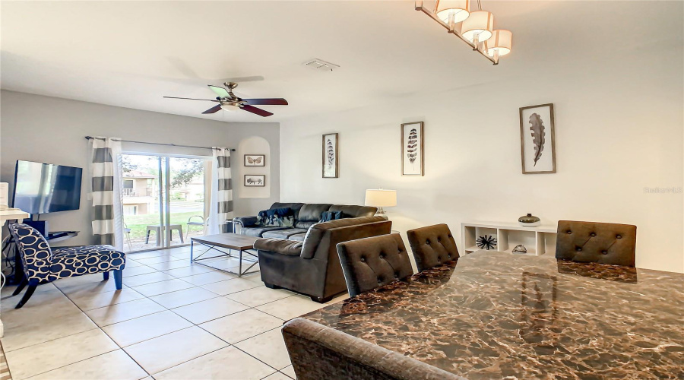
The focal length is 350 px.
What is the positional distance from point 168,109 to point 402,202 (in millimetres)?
4304

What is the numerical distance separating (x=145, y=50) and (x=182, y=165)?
150 inches

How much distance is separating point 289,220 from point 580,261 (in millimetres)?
4922

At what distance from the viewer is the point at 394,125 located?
553cm

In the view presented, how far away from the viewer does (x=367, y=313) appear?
1117 millimetres

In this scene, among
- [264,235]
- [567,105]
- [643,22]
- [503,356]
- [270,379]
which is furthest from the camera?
[264,235]

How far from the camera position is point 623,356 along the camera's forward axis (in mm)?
842

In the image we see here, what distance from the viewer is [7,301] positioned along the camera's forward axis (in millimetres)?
3658

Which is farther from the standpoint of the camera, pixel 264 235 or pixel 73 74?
pixel 264 235

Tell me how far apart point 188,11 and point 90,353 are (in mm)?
2625

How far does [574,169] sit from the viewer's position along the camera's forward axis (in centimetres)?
391

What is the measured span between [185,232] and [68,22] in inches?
194

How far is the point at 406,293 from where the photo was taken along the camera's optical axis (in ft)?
4.39

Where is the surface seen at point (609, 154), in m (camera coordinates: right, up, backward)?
(2.78, 0.37, -3.70)

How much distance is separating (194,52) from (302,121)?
357 cm

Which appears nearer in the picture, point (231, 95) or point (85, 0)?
point (85, 0)

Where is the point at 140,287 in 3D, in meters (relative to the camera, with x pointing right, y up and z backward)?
(-2.37, -1.15, -4.17)

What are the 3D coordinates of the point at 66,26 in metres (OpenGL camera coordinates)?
(-2.31, 1.36, -2.97)

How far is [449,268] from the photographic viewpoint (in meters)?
1.77

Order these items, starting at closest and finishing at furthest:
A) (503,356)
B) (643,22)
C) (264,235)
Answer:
(503,356) → (643,22) → (264,235)

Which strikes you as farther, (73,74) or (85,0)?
(73,74)

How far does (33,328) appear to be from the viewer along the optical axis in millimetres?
2986

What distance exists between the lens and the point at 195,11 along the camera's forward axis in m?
2.73
